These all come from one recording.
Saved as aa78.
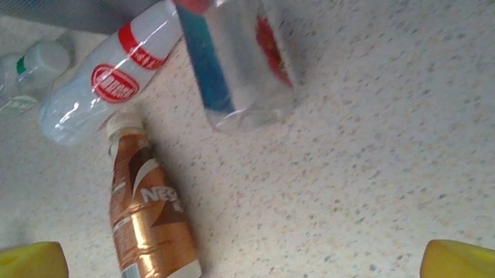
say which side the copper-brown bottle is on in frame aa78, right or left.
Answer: left
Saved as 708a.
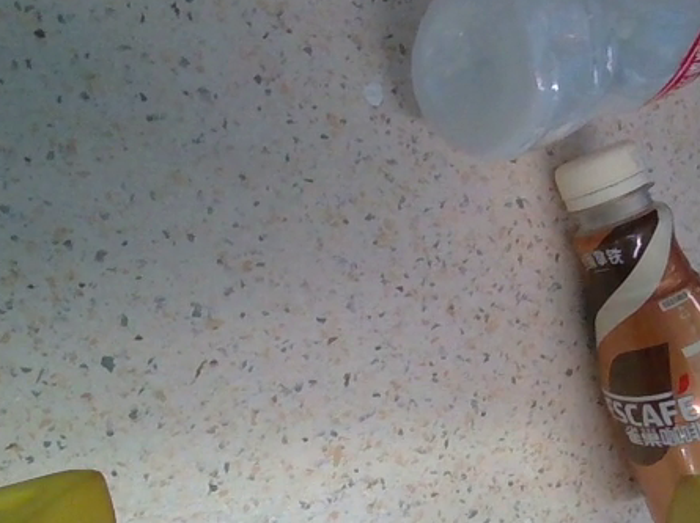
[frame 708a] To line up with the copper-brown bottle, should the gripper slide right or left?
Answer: right
